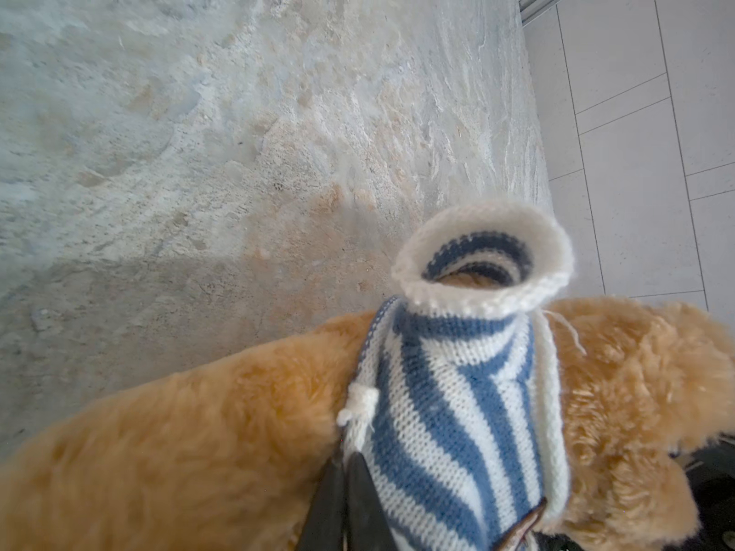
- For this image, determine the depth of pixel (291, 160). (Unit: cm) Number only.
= 19.1
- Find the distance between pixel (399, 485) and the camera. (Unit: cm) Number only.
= 8.0
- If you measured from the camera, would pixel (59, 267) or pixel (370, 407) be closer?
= pixel (370, 407)
